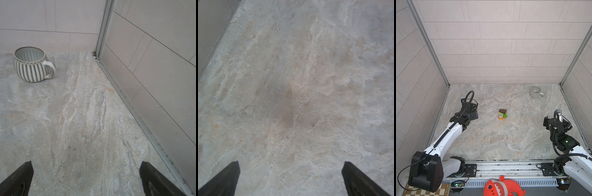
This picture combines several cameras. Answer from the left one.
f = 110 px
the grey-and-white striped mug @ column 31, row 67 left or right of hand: Left
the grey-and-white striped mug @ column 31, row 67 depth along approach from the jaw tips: 26.6 cm
